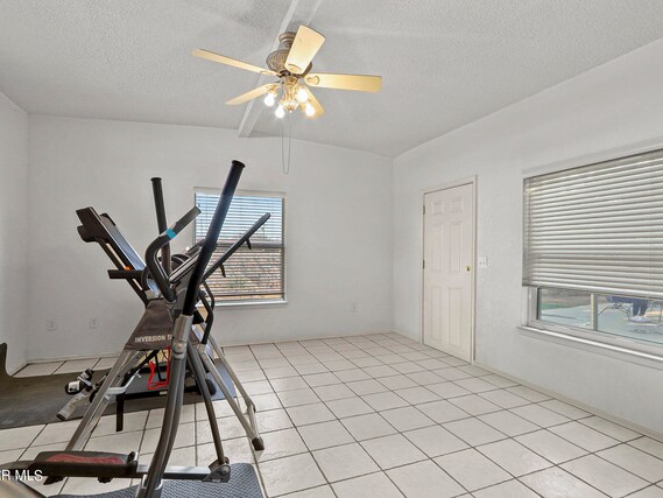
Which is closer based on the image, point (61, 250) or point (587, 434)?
point (587, 434)

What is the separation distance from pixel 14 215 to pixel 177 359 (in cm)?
356

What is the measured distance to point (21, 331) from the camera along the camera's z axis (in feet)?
13.0

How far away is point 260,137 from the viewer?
4957 millimetres

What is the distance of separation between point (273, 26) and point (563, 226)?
9.28ft

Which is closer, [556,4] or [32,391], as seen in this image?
[556,4]

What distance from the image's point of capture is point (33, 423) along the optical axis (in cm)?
269

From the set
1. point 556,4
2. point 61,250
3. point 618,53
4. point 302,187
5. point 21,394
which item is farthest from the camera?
point 302,187

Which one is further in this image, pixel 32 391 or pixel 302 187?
pixel 302 187

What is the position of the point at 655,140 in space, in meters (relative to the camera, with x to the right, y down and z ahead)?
(2.24, -0.75, 2.51)

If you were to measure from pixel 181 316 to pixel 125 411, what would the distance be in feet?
6.34

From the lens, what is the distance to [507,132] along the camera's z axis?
368cm

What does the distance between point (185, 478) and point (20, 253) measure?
3.55m

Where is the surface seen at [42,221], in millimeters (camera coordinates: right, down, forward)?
(-3235, -313, 4129)

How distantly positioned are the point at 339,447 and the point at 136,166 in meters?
3.90

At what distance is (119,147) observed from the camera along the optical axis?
173 inches

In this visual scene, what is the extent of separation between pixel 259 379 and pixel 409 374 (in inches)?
59.9

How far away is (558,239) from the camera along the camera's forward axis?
320cm

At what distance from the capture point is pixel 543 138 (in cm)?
331

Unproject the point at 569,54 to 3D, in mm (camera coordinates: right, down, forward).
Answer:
(1776, -1453, 2720)

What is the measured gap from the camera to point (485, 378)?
3.66 meters

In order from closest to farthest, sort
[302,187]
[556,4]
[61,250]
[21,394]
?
[556,4] → [21,394] → [61,250] → [302,187]

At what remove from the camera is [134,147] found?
175 inches
